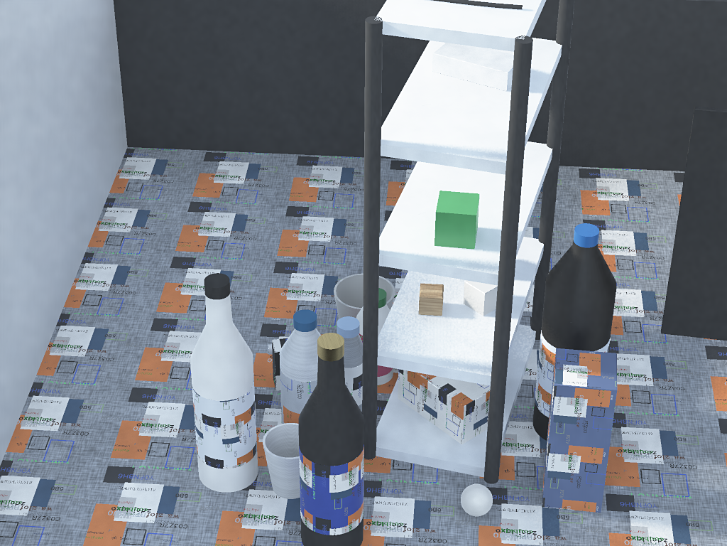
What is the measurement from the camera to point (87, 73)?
2.303m

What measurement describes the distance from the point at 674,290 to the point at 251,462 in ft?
1.909

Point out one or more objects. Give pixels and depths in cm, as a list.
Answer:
- cube [456, 220]: 177.2 cm
- block [480, 296]: 192.4 cm

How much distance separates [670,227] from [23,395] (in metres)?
1.048

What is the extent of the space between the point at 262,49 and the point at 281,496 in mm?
874

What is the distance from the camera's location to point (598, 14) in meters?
2.401

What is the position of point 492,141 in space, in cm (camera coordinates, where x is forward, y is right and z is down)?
(170.0, 14.5, -14.8)

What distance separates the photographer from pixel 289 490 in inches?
74.25

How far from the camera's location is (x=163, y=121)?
2573 millimetres

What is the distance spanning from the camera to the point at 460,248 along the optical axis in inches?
70.61

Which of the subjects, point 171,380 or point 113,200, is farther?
point 113,200

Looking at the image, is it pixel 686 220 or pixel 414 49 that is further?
pixel 414 49

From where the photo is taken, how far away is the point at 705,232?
187.4 cm

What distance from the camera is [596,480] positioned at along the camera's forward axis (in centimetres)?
185.0

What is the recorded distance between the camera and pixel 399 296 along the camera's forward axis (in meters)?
1.969

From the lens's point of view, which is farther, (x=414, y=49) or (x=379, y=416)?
(x=414, y=49)

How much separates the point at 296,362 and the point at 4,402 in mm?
387

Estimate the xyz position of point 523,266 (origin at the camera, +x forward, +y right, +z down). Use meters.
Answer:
(2.029, 0.215, -0.009)
